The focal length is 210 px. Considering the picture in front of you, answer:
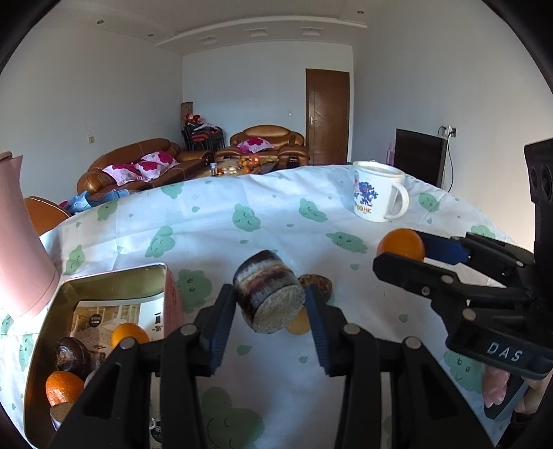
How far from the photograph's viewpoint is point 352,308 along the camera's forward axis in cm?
19.1

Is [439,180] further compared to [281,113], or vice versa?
[281,113]

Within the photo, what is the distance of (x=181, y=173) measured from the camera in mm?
2507

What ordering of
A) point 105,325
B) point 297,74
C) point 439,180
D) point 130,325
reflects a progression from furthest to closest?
1. point 297,74
2. point 439,180
3. point 105,325
4. point 130,325

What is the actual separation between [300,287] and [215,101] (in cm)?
456.7

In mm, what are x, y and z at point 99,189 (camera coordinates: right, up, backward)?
(-1835, 504, -1678)

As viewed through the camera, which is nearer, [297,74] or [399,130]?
[399,130]

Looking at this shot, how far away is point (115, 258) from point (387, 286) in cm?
37.8

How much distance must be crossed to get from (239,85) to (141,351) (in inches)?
177.96

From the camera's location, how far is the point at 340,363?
6.3 cm

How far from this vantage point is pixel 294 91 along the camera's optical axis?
3369 mm

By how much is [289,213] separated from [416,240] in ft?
0.887

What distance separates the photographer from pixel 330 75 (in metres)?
3.120

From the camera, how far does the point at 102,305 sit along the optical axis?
178 millimetres

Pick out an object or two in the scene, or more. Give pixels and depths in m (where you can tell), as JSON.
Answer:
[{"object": "orange", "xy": [401, 244], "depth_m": 0.119}, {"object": "brown fruit", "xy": [320, 283]}, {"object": "table", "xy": [277, 221], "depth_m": 0.357}, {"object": "white mug", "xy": [377, 197], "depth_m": 0.327}, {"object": "dark round fruit", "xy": [71, 352]}, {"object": "open tin box", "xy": [114, 278], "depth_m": 0.175}]

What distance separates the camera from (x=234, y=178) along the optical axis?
384mm

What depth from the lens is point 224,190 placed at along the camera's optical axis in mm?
364

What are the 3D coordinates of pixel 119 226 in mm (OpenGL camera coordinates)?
(-255, 17, -291)
